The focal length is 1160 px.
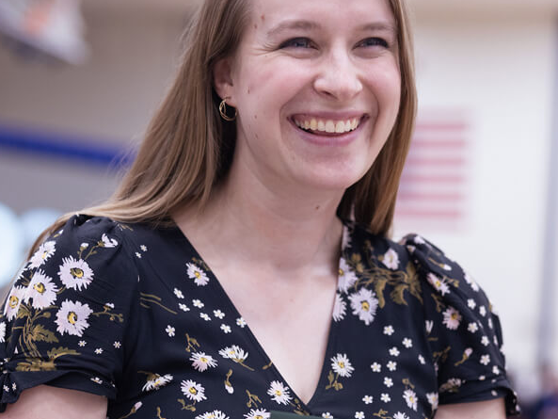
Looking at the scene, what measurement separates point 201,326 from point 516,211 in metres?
13.2

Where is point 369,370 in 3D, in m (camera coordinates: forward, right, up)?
(1.61, 0.12, -0.22)

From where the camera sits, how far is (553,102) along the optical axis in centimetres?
1446

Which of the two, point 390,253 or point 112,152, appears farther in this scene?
point 112,152

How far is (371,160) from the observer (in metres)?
1.62

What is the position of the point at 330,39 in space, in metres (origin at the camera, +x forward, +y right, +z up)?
(1.58, 0.07, 0.23)

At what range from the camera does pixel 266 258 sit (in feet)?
5.47

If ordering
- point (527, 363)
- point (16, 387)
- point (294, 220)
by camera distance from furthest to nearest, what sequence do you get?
point (527, 363) > point (294, 220) > point (16, 387)

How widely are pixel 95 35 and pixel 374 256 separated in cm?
1454

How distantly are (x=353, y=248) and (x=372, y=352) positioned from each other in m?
0.21

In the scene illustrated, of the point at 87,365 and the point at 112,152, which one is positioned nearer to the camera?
the point at 87,365

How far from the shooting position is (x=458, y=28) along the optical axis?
578 inches

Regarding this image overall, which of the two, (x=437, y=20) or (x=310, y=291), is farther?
(x=437, y=20)

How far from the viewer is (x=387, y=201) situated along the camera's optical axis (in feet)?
6.00

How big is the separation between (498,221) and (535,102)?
1.54 meters

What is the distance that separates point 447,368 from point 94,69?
14583 millimetres

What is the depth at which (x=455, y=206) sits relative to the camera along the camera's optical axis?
1436 cm

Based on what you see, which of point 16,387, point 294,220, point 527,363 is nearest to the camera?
point 16,387

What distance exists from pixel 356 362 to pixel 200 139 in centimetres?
39

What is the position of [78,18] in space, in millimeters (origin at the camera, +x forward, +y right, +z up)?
(12890, -2242, 2138)

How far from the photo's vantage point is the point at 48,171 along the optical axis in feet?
43.2

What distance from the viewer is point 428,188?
14353mm

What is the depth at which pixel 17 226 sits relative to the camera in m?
12.6
